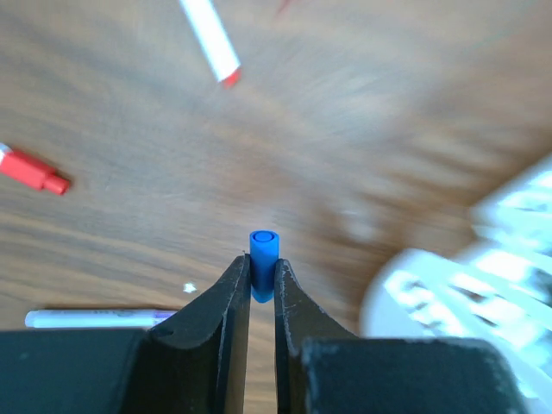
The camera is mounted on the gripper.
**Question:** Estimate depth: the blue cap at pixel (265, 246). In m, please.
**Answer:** 0.131 m

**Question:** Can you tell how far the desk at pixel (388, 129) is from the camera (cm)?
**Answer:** 22.1 cm

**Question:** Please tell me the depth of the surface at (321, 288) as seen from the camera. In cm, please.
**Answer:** 24.9 cm

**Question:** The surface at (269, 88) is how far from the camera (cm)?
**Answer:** 20.5 cm

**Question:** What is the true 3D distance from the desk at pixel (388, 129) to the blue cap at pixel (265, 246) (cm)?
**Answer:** 13.6 cm

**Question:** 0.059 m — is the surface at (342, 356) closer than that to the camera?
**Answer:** yes

